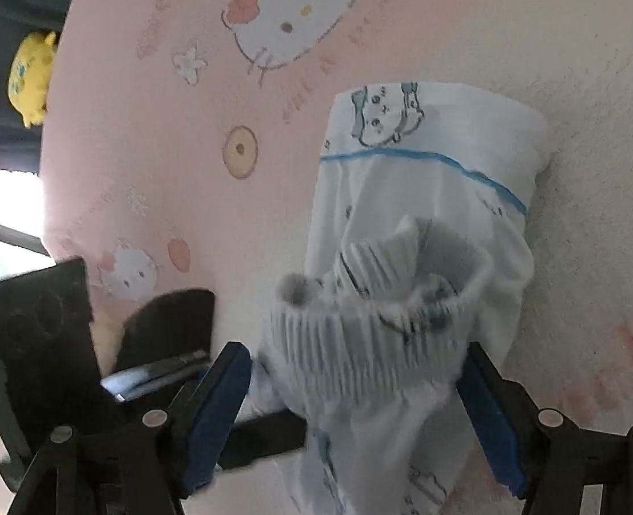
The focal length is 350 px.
estimated depth of the surface at 398,451 (m): 0.09
sensor-to-surface at 566,31 distance (m): 0.11
distance from camera to the surface at 614,354 (m): 0.08
